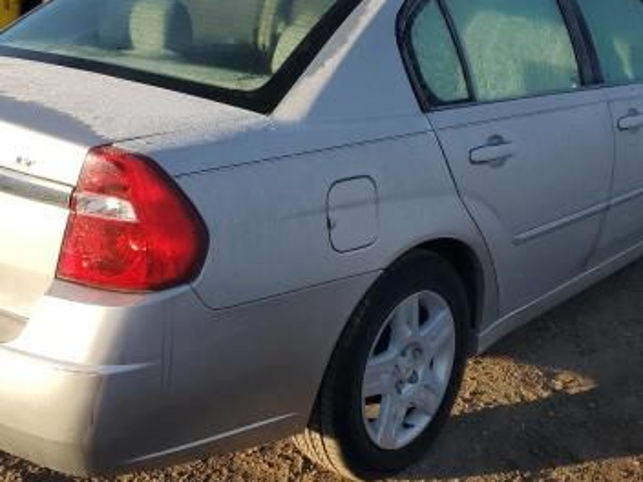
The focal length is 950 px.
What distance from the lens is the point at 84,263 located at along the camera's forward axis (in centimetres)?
220

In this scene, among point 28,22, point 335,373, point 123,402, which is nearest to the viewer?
point 123,402

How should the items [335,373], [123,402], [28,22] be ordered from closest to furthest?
[123,402] → [335,373] → [28,22]

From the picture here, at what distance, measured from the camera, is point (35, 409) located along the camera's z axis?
2222mm

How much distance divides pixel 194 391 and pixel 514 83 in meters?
1.73

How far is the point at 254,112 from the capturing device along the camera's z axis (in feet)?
8.31

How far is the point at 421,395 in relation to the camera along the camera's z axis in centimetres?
310

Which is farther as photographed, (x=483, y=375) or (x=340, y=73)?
(x=483, y=375)

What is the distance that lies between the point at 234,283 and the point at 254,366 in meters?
0.25

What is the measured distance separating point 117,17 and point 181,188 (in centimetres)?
125

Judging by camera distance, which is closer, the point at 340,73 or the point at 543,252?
the point at 340,73

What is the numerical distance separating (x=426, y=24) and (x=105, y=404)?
161 cm

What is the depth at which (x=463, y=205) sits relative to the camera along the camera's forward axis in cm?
299

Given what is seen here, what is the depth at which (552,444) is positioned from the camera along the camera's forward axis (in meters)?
3.35

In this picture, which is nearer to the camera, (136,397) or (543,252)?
(136,397)

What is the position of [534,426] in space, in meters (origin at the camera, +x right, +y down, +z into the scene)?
(0.76, 0.66, 3.45)

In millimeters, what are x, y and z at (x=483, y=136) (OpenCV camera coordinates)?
(527, -343, 3097)

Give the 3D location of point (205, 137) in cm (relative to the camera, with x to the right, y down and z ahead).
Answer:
(-29, -26, 233)

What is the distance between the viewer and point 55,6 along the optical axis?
11.5ft

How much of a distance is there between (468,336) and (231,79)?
122 centimetres

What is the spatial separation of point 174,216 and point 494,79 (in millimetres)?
1526

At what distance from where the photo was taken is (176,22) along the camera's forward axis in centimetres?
308

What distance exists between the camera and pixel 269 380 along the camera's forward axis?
249 cm
